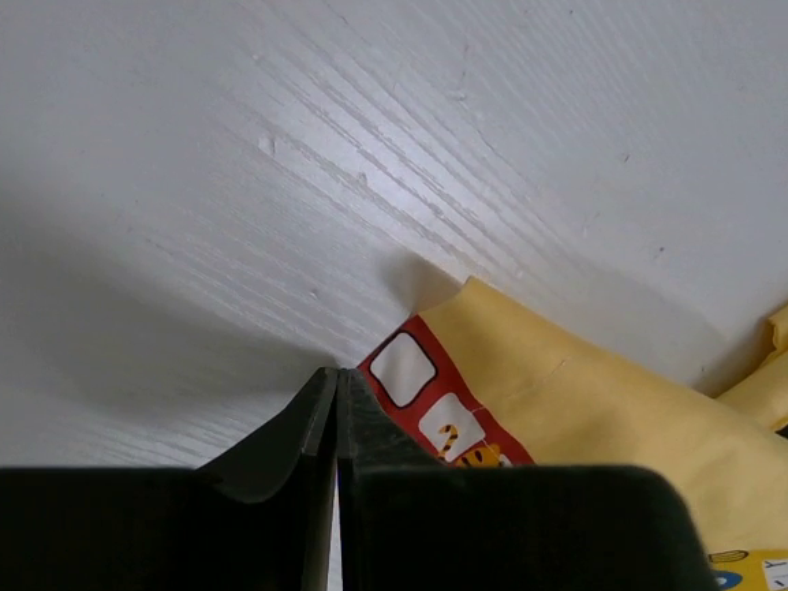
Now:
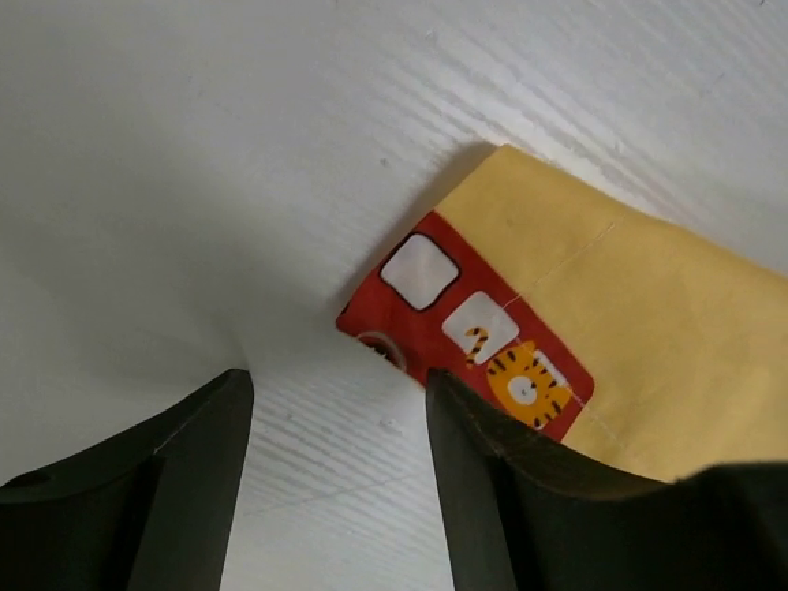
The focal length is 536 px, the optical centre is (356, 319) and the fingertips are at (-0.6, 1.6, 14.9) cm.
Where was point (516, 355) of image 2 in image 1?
[483, 456]
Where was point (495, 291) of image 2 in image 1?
[464, 395]
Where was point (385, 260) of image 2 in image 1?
[374, 354]
